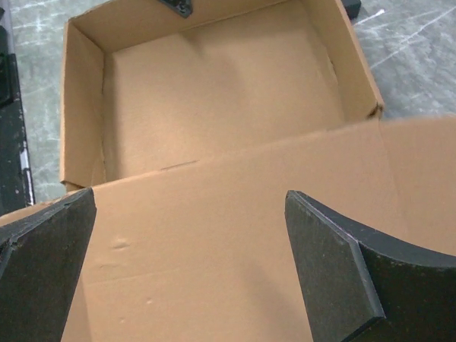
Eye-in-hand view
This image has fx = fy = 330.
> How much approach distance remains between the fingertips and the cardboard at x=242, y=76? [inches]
approximately 9 in
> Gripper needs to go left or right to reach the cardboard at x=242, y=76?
right
